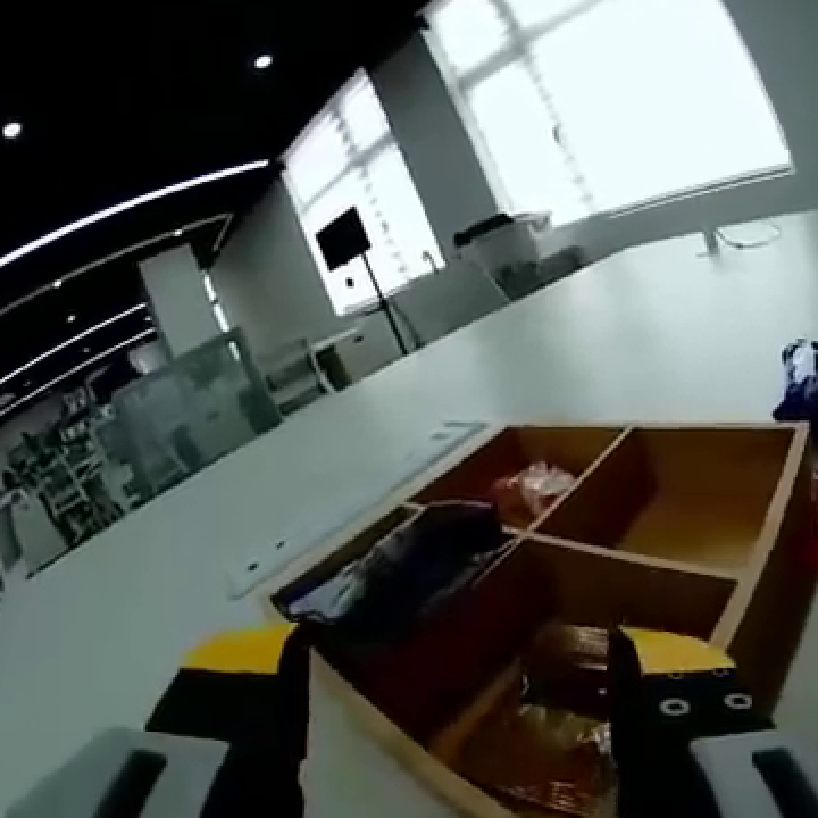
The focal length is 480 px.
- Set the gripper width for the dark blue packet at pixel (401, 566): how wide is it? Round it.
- ~3 centimetres.
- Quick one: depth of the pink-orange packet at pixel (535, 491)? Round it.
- ~26 centimetres.
